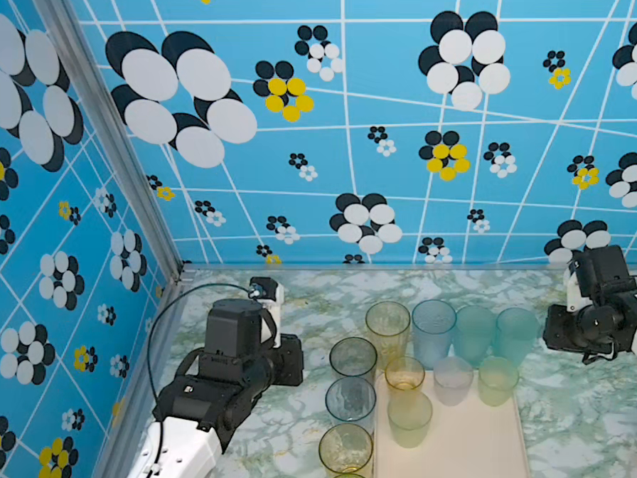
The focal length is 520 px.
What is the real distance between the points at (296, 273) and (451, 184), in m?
0.41
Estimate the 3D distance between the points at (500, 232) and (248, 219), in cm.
57.4
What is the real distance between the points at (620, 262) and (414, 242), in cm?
59.8
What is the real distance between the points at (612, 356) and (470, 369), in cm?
30.0
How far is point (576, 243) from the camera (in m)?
1.22
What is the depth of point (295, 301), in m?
1.17
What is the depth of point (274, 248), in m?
1.24
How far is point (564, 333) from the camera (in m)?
0.80
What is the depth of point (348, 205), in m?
1.15
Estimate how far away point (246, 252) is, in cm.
124.4
